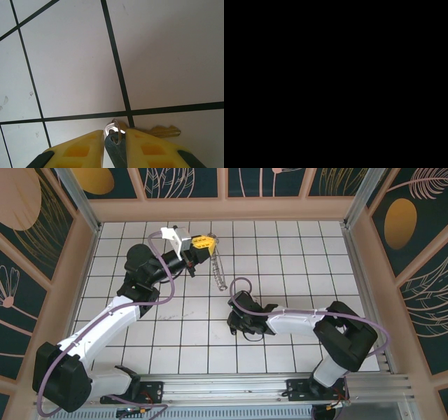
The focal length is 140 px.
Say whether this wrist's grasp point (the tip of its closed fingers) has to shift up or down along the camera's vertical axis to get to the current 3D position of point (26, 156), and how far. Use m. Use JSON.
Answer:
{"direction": "down", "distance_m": 0.057}

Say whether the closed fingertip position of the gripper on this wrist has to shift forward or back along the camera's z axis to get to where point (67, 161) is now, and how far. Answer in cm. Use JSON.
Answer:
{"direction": "back", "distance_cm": 3.5}

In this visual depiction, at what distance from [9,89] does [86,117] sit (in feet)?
0.383

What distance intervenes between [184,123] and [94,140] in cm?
5.4

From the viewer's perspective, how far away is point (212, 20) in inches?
2.73

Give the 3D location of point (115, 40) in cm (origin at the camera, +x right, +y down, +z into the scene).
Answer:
(0.3, -3.1, 9.5)

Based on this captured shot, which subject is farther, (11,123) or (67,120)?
(11,123)

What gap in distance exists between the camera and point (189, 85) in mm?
79

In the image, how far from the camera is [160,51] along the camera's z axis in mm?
83

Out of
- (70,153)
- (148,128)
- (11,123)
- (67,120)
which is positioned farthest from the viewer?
(11,123)

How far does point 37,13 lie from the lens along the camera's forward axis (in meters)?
0.125

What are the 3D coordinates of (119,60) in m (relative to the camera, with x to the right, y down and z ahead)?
(0.006, -0.018, 0.096)

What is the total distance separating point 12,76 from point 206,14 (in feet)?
0.624

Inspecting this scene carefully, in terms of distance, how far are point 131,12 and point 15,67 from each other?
141mm

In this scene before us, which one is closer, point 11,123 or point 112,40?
point 112,40

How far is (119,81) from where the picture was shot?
0.098 metres

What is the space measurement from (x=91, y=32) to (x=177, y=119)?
3.27 inches

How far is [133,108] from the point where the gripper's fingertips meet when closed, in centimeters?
2.3

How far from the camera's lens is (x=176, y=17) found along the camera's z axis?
0.250 ft

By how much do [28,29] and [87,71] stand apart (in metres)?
0.081

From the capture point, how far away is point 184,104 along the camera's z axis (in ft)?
0.267

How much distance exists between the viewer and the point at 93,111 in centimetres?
11.3

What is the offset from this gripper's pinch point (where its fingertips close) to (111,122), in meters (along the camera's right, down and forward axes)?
(-0.002, -0.006, 0.014)

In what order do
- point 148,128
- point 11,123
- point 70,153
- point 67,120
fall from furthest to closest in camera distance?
1. point 11,123
2. point 67,120
3. point 148,128
4. point 70,153

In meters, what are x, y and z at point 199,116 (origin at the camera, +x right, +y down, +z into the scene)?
(0.050, 0.018, 0.079)

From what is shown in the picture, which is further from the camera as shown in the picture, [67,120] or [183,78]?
[67,120]

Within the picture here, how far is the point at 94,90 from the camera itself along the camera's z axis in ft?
0.359
